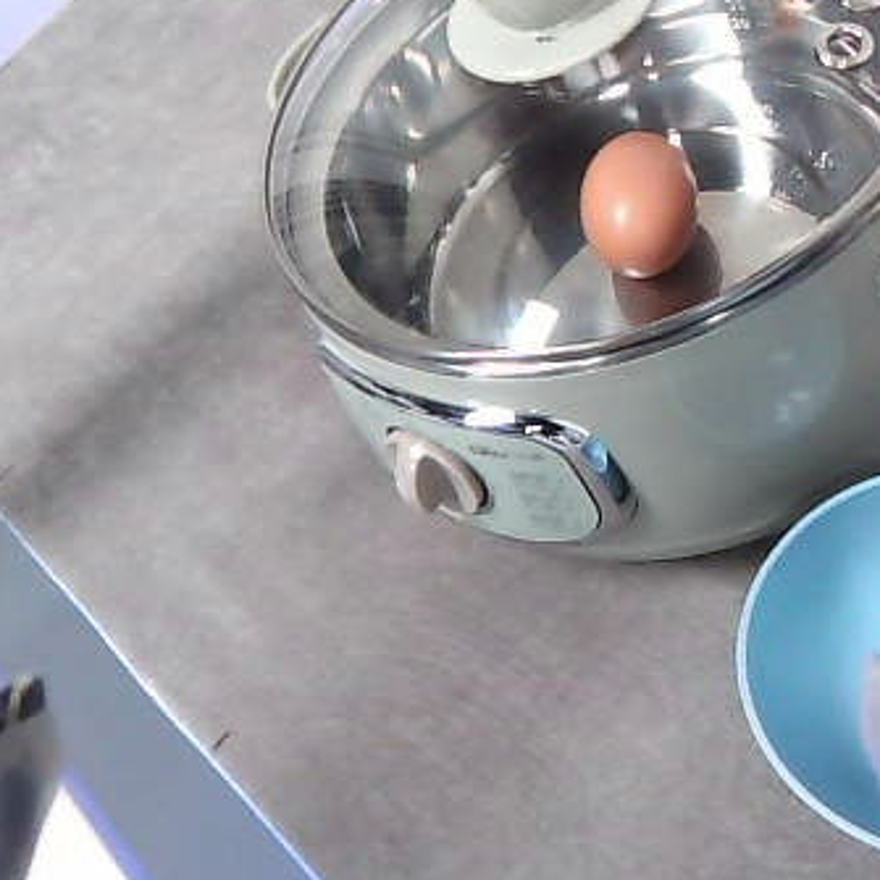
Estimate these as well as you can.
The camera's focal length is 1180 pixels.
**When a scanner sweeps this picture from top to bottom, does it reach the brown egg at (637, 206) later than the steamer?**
no

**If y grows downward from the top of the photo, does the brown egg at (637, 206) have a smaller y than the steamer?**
yes

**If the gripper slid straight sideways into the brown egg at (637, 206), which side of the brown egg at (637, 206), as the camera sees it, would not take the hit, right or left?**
right

